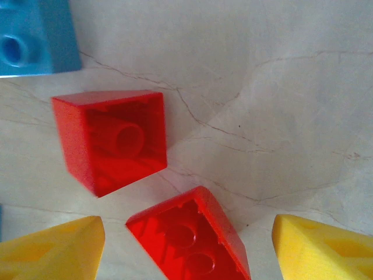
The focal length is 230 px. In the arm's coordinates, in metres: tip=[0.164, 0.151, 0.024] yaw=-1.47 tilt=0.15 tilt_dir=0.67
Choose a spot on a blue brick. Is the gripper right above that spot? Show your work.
Blue brick: pixel (36, 36)
Going straight down, the gripper lands at: (187, 227)
Error right in the image ≈ -0.045 m
Error up in the image ≈ 0.072 m
Image right, in the arm's axes = (cos(yaw), sin(yaw)) = (cos(-1.47), sin(-1.47)) = (0.101, -0.995)
Image up, in the arm's axes = (-sin(yaw), cos(yaw)) = (0.995, 0.101)
Move = error right · image right + error up · image up = -0.045 · (0.101, -0.995) + 0.072 · (0.995, 0.101) = (0.067, 0.052) m
Target = tip + move = (0.164, 0.151) + (0.067, 0.052) = (0.231, 0.203) m
Distance to move = √(0.067² + 0.052²) = 0.085 m
Lined up (within 0.02 m)? 0.085 ≥ 0.02, so no
